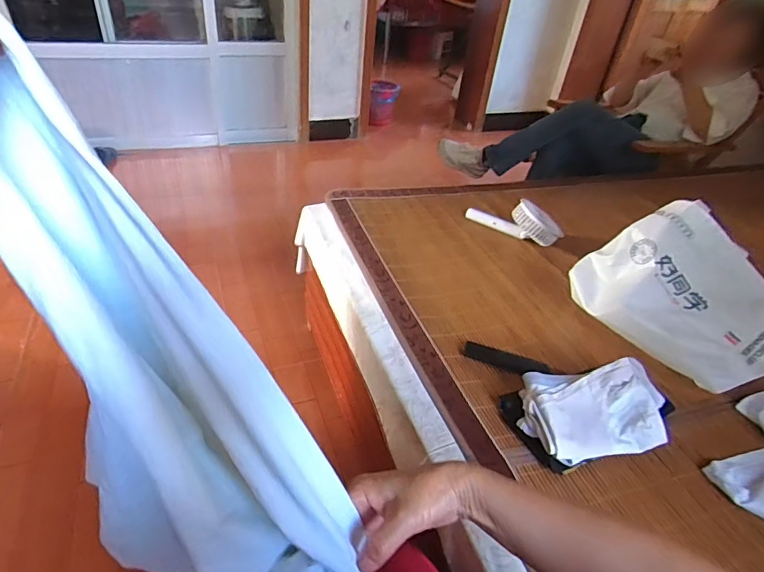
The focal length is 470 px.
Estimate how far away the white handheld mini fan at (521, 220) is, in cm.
122.1
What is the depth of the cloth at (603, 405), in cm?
71.4
